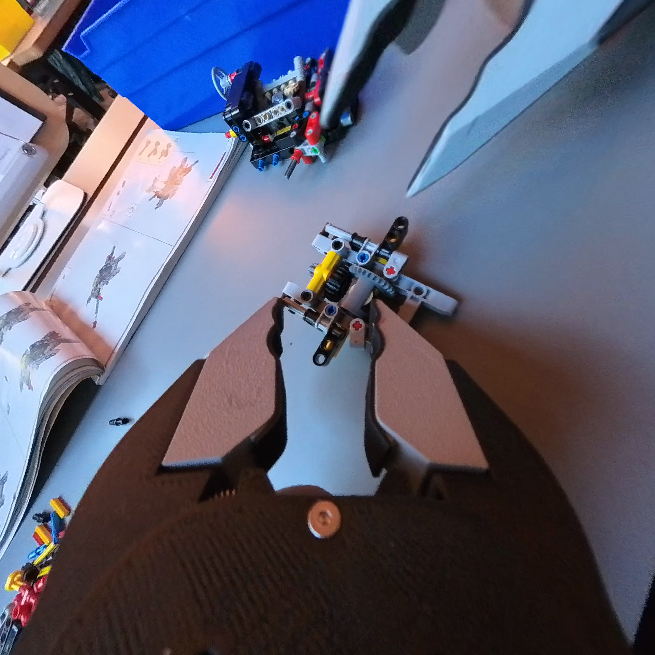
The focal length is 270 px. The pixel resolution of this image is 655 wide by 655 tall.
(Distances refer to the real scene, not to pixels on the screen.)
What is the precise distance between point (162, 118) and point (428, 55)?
305mm

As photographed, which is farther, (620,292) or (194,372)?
(620,292)

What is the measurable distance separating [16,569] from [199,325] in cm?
23.5

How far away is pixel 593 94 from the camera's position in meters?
0.15

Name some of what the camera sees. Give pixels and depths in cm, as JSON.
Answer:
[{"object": "single black pin", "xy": [118, 421], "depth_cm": 21.5}, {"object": "blue bin", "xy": [198, 53], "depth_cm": 25.4}, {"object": "grey table", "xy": [531, 319], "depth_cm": 12.8}, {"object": "small grey brick assembly", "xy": [358, 280], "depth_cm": 14.3}, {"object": "open instruction book", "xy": [134, 230], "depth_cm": 29.7}]

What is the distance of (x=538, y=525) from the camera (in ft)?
0.17

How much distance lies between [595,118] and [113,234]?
42.1 cm

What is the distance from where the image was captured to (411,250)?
164mm

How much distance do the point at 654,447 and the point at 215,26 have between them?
38.9 cm

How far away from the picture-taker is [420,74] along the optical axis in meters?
0.20

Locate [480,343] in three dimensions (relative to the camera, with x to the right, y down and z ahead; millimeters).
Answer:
(74, 8, 133)

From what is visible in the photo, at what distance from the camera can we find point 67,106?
5.169 ft

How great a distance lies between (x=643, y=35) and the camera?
0.15 m

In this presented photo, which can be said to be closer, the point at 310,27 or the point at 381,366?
the point at 381,366

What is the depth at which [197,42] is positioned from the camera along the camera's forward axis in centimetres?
24.6

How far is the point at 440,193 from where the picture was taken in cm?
16.7

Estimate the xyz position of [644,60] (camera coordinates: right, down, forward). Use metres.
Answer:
(0.164, -0.138, 0.143)

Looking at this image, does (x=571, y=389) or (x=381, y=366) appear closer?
(x=381, y=366)
